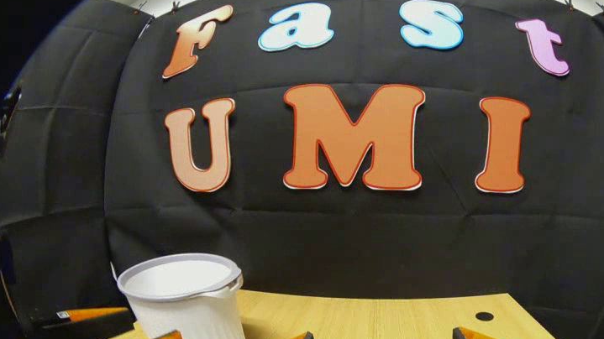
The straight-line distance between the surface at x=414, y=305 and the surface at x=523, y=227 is 42.7 centimetres.
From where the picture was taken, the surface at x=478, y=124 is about 60.5 centimetres away.
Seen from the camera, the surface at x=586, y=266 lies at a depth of 43.6 centimetres.
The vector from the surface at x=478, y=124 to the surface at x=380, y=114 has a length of 26.9 centimetres.
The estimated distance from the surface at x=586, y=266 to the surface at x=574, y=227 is 17.3 centimetres.
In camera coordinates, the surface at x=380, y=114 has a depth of 66.0 centimetres.
